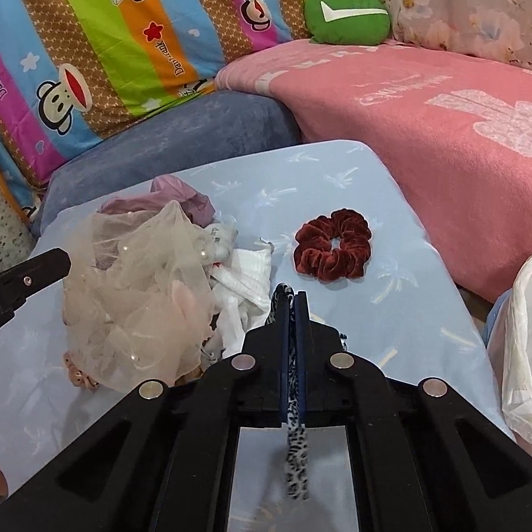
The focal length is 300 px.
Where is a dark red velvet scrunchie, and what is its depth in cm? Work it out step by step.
Pixel: (315, 258)
Endpoints: (294, 251), (369, 240)
Size in the image = √((369 − 294)² + (251 − 240)²) = 76 px
Actual size ≈ 7.0 cm
Distance = focal length × actual size / size in the image = 300 × 7.0 / 76 = 27.6 cm
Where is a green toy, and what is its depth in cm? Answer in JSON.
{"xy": [342, 15], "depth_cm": 92.8}
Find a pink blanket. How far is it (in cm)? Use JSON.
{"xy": [506, 161], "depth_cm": 29.3}
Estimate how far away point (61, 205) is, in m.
0.537
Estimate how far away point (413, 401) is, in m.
0.068
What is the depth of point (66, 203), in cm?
53.9
